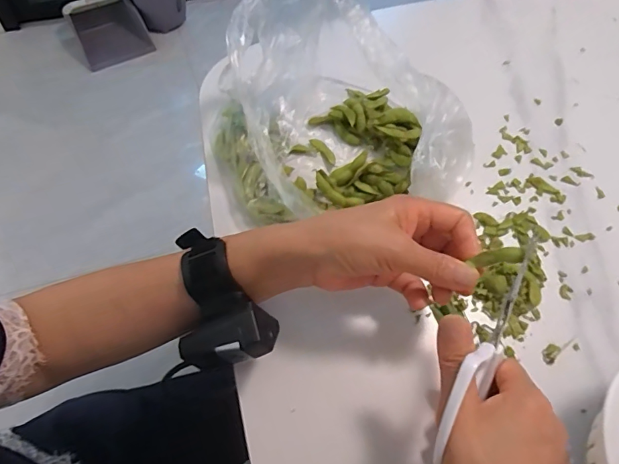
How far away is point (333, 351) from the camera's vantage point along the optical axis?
0.352 metres

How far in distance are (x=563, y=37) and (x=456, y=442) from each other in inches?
21.70

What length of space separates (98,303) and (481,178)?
37.0cm

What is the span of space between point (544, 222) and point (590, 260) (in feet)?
0.166

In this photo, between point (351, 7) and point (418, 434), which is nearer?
point (418, 434)

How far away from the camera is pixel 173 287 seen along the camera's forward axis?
0.322m

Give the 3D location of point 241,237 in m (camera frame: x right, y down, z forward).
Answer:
(-0.050, 0.004, 0.322)

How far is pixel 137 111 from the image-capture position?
4.538 feet

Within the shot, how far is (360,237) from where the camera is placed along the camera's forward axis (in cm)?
29.6

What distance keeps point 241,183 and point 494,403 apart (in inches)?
10.38

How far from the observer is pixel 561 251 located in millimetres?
414

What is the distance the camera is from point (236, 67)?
37.9cm

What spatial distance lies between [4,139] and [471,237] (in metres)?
1.412

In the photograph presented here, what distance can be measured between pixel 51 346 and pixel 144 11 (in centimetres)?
158.8

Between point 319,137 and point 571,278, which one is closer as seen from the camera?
point 571,278

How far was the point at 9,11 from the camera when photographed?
1.512 m

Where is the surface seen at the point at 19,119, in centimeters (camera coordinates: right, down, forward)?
(-87.9, -34.1, 131.4)

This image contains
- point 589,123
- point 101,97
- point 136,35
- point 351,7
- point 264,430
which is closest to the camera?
point 264,430

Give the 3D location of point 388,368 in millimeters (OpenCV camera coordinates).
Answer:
(63, 108, 351)

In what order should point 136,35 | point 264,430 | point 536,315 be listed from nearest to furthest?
point 264,430
point 536,315
point 136,35

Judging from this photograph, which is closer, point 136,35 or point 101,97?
point 101,97

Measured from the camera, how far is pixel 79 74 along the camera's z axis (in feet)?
4.720

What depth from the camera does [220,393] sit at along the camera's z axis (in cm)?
51.0
